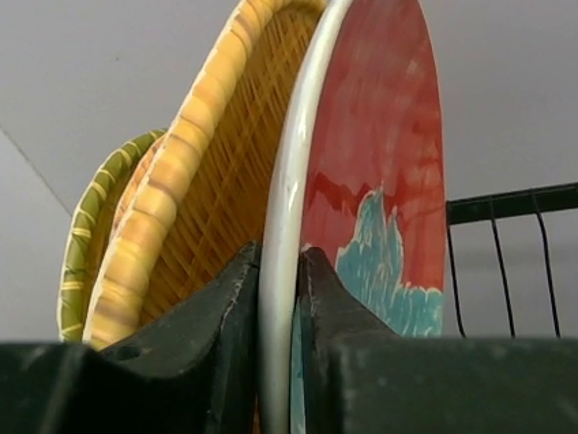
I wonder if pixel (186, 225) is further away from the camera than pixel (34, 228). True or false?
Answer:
False.
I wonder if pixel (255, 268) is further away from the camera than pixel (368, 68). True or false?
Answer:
False.
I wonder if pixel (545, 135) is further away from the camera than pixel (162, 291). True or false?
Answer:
True.
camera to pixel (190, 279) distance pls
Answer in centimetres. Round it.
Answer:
About 11cm from the camera.
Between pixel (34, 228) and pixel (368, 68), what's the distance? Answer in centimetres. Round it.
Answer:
I'd say 30cm.
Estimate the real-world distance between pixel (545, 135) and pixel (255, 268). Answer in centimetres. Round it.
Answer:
It's about 28cm.
